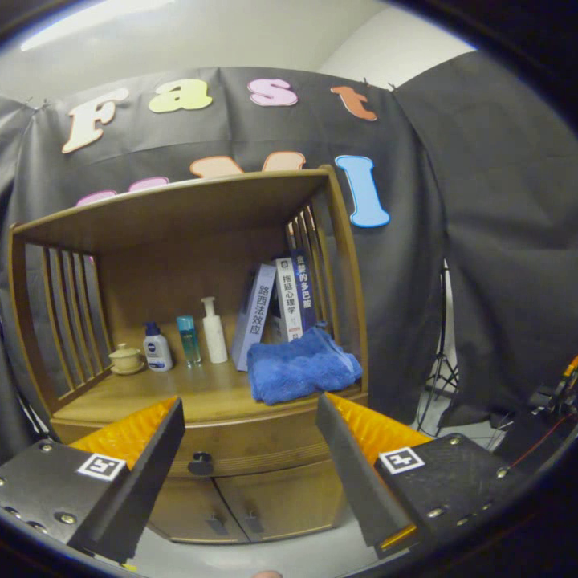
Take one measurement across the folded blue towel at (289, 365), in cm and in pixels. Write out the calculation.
Actual size ≈ 16.0 cm
Endpoints: (248, 375), (349, 352)
Size in the image = sqrt((349 - 248)^2 + (375 - 352)^2) = 104 px
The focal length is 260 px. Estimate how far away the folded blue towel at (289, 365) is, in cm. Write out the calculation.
Distance = focal length * actual size / size in the image = 260 * 16.0 / 104 = 40.0 cm
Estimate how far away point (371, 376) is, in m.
0.817
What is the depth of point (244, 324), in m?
0.553
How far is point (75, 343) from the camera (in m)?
0.469
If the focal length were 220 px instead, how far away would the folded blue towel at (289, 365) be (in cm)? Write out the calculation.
Distance = focal length * actual size / size in the image = 220 * 16.0 / 104 = 33.8 cm
